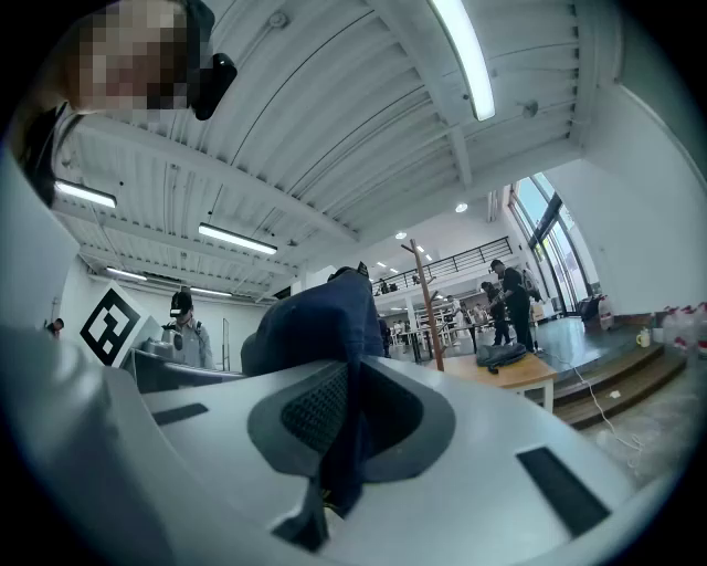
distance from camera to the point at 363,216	253.3 cm
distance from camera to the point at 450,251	702.8 cm
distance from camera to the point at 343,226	267.4 cm
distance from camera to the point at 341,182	188.0 cm
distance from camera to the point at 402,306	864.9 cm
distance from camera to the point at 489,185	164.1 cm
